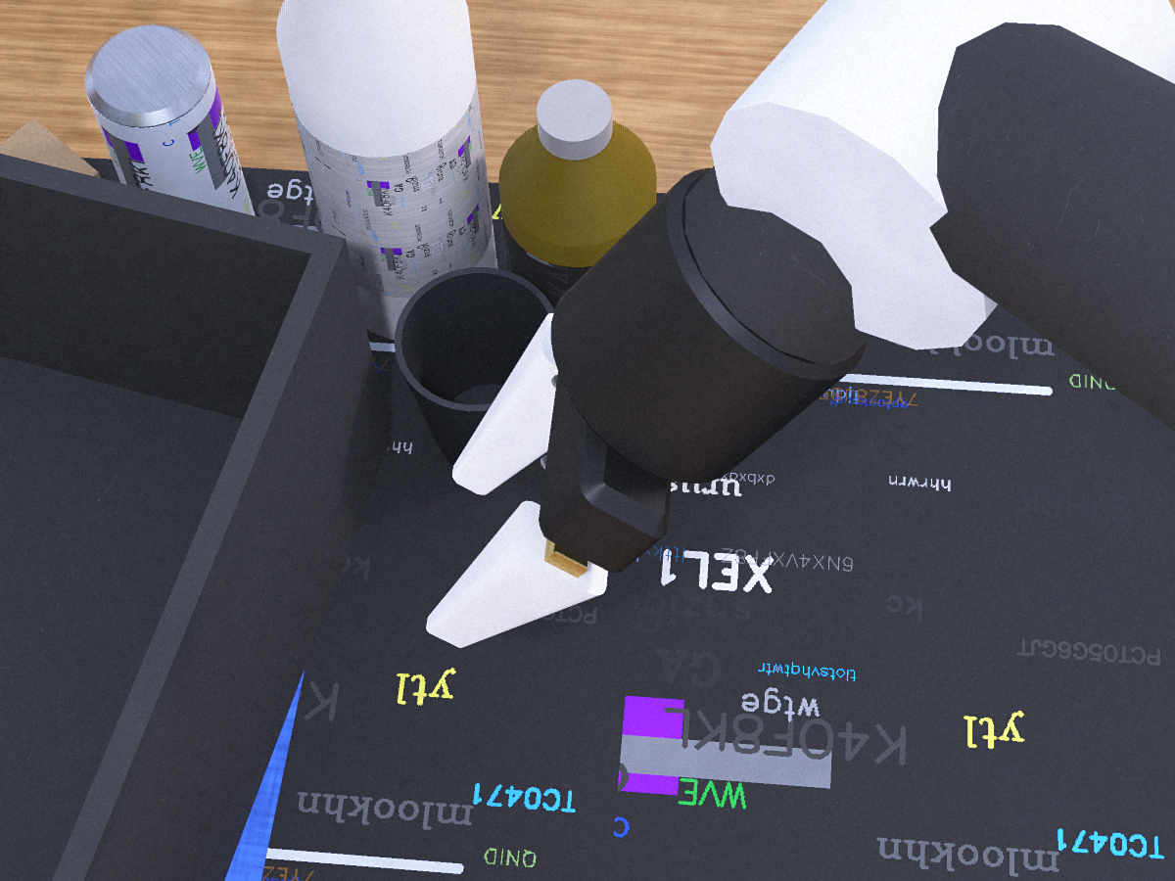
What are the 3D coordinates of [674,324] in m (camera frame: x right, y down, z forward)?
(0.024, -0.032, 0.592)

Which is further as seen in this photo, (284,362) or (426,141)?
(426,141)

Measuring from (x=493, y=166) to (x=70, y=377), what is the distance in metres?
0.91

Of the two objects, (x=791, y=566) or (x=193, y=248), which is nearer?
(x=193, y=248)

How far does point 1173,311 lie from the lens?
44.1 cm

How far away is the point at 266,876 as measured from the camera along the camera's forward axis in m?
0.89

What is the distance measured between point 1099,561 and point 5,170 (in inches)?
19.15

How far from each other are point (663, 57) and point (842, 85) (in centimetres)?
141.5

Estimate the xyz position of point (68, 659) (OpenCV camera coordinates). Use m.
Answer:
(-0.223, 0.094, 0.935)

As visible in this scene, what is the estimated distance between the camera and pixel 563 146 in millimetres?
863

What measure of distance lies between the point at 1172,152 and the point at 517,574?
252mm

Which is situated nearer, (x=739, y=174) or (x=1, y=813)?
(x=739, y=174)

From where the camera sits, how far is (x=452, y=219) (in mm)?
929

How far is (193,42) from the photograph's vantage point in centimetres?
92.1

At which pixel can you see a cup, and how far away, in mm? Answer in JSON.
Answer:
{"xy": [465, 347], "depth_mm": 963}

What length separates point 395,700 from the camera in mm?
926

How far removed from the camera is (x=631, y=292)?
602mm

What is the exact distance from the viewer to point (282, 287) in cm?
86.0
